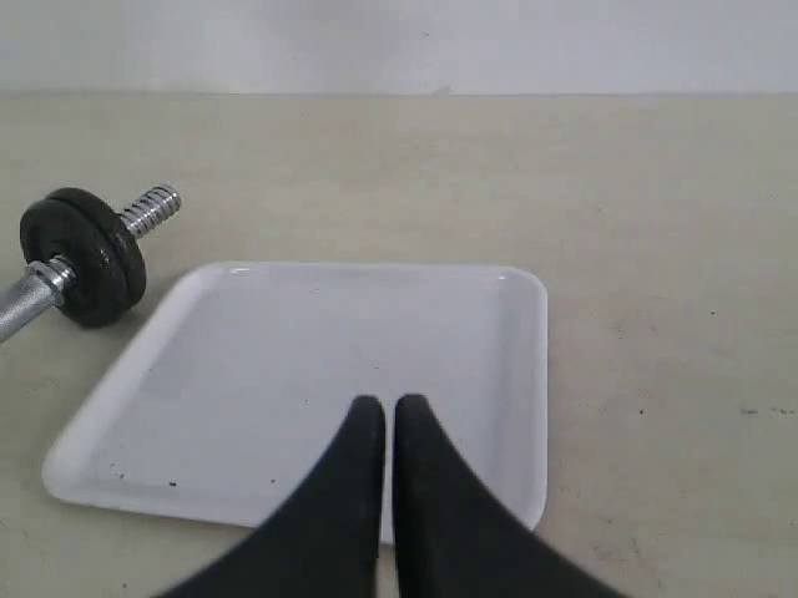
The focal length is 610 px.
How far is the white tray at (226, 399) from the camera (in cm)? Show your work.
True size ≈ 26.8 cm
Opposite edges: (92, 392), (544, 396)
Apparent size = √((544 - 92)² + (396 - 392)²) = 452 px
Depth = focal length · true size / apparent size = 610 · 26.8 / 452 = 36.2 cm
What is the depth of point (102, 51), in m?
0.82
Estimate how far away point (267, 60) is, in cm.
73.2
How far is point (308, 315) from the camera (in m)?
0.41
